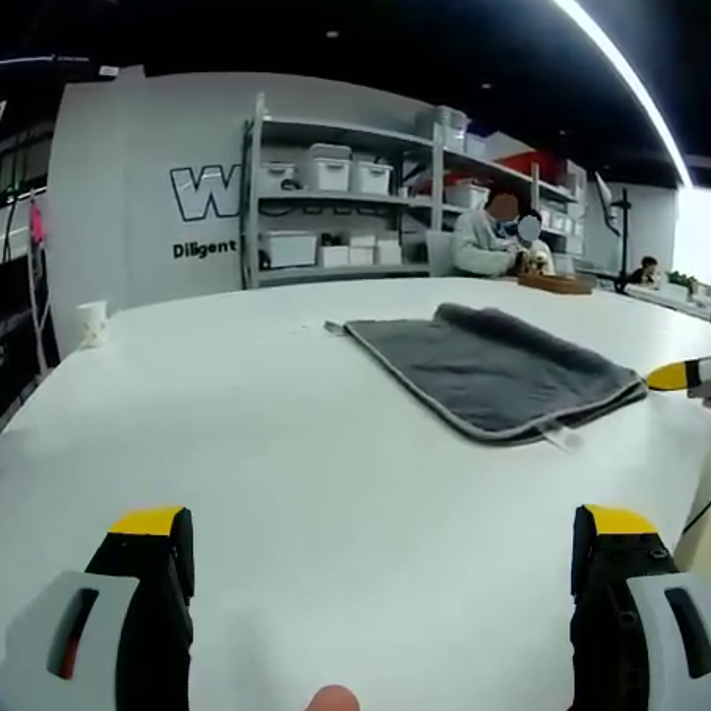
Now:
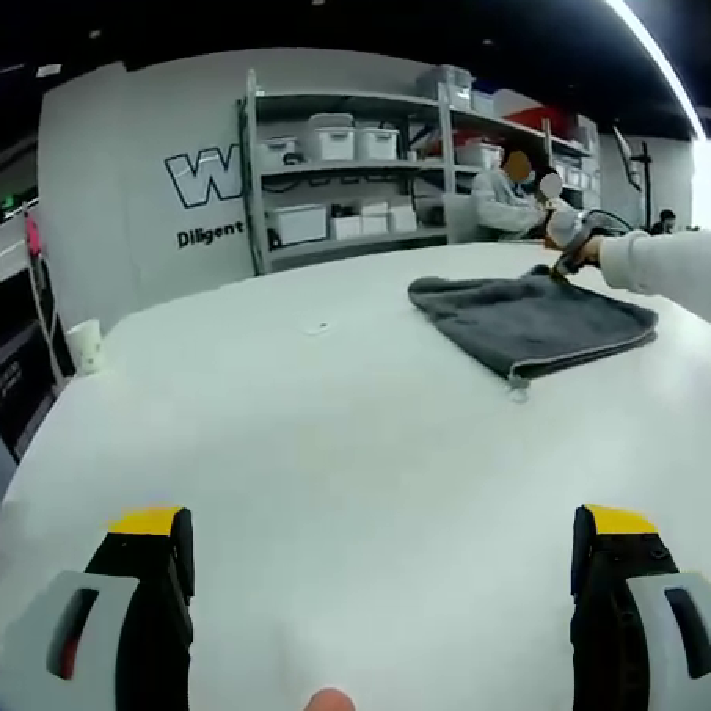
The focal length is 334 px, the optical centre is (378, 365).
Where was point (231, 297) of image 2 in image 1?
[224, 303]
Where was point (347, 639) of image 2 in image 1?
[302, 515]
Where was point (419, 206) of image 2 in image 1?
[405, 241]
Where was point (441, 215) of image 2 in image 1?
[425, 252]
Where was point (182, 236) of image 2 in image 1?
[178, 247]
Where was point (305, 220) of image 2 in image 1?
[295, 245]
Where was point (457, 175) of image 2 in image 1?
[444, 213]
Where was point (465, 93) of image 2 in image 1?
[460, 134]
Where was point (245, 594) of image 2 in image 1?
[224, 485]
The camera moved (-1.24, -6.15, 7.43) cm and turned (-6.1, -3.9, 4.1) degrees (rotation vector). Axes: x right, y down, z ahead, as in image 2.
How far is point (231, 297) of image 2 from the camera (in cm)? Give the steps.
In image 1: (224, 303)
Lens distortion: too large to triangulate
Depth ≈ 77.7 cm
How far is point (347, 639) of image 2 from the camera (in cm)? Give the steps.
In image 1: (302, 515)
Lens distortion: too large to triangulate
Depth ≈ 12.3 cm
